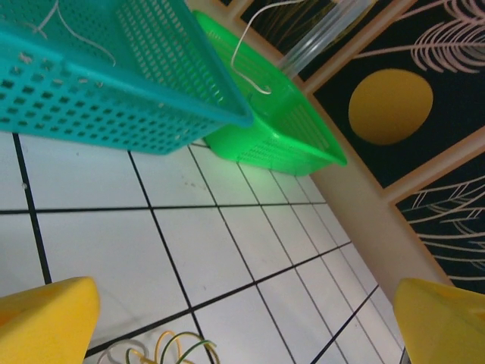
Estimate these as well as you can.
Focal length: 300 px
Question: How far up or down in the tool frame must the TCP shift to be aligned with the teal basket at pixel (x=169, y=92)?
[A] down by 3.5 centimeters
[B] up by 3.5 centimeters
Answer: [B] up by 3.5 centimeters

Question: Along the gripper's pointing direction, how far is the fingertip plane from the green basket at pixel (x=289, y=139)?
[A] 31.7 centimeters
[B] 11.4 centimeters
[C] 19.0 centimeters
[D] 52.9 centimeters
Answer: [A] 31.7 centimeters

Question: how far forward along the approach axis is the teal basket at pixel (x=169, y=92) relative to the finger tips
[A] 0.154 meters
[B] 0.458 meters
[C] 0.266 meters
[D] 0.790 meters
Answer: [A] 0.154 meters

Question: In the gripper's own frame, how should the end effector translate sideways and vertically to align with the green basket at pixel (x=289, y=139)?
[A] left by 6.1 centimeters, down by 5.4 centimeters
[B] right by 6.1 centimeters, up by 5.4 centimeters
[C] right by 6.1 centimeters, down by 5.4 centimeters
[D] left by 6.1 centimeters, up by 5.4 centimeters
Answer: [C] right by 6.1 centimeters, down by 5.4 centimeters

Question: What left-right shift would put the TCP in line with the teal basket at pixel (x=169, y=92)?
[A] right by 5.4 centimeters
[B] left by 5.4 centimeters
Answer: [B] left by 5.4 centimeters

